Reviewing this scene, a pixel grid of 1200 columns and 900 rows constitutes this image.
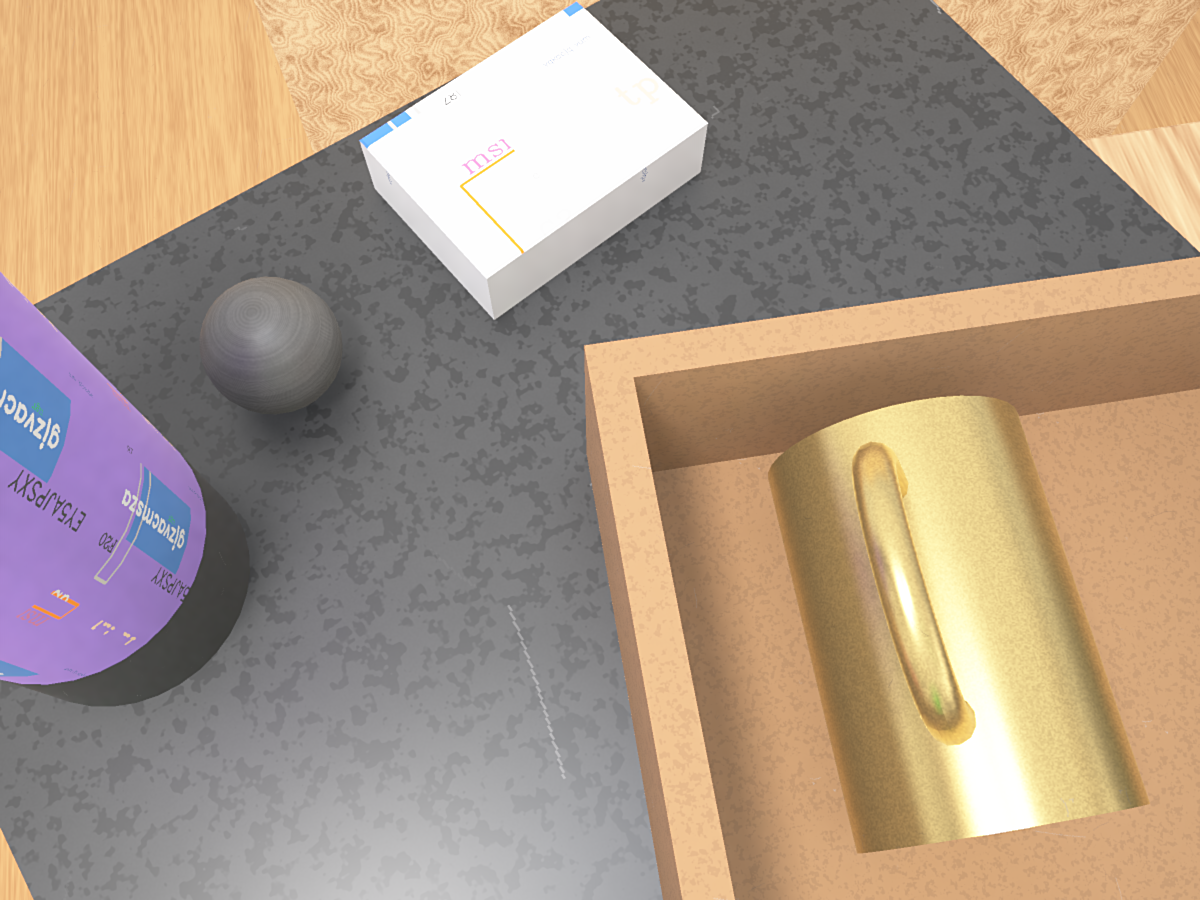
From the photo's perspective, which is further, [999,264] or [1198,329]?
[999,264]

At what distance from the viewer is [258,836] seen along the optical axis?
11.72 inches

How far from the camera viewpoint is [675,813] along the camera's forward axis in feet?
0.752

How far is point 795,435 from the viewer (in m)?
0.326

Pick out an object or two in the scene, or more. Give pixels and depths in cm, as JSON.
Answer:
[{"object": "mug", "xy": [987, 613], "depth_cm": 24.8}, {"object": "ball", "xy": [270, 345], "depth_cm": 31.1}]

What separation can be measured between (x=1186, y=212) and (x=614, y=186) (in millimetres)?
207

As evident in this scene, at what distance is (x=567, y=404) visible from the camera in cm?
34.8

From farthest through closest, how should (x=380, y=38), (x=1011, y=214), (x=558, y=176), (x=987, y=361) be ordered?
1. (x=380, y=38)
2. (x=1011, y=214)
3. (x=558, y=176)
4. (x=987, y=361)

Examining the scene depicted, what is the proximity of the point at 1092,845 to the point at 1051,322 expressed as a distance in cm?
14.6

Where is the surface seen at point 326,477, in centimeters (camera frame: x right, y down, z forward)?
(-8.7, 0.9, 33.8)

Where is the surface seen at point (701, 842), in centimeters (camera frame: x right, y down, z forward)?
(2.2, 8.4, 22.7)

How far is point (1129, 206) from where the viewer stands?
14.85 inches

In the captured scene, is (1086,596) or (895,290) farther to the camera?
(895,290)

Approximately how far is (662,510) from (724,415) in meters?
0.044

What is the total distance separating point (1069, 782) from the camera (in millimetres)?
234

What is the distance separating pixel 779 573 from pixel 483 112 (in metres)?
0.182

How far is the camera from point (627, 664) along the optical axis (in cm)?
29.2

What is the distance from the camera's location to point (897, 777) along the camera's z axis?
24.7 cm
